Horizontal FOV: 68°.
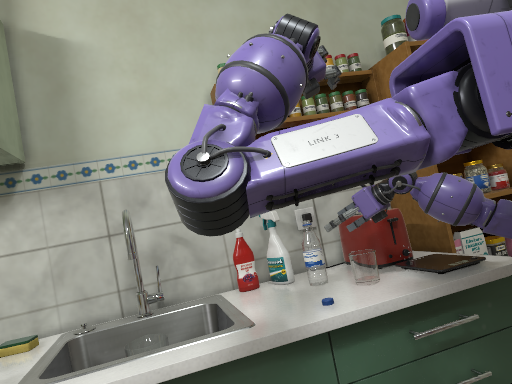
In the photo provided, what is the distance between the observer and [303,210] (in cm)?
154.5

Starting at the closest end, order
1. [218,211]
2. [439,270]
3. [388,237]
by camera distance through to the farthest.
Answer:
[218,211] → [439,270] → [388,237]

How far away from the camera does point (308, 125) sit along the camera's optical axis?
0.482 metres

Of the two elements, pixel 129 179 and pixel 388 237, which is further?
pixel 129 179

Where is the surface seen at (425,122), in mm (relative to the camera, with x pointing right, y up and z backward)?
(207, 85, -463)

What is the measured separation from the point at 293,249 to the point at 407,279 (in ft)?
1.722

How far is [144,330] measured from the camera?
1231 millimetres

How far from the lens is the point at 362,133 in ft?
1.522

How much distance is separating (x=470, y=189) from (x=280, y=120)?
0.637m

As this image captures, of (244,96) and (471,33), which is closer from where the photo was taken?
(471,33)

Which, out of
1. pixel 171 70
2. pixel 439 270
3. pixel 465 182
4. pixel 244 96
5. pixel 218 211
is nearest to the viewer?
pixel 218 211

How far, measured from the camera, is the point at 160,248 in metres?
1.391

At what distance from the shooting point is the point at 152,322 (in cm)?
124.1

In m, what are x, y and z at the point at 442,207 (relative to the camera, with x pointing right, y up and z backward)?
(0.471, -0.039, -0.961)

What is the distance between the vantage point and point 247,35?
5.186 feet

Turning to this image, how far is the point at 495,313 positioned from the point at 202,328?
2.888 ft

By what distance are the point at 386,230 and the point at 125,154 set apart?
970 mm

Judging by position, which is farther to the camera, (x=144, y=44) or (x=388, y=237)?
(x=144, y=44)

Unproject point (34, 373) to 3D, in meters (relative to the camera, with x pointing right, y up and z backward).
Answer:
(-0.515, -0.422, -0.883)

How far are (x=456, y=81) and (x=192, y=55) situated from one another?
3.986 feet

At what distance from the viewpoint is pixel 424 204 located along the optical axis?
994 millimetres

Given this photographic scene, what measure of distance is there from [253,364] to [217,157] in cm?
60.5

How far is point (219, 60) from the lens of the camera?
153.6 centimetres
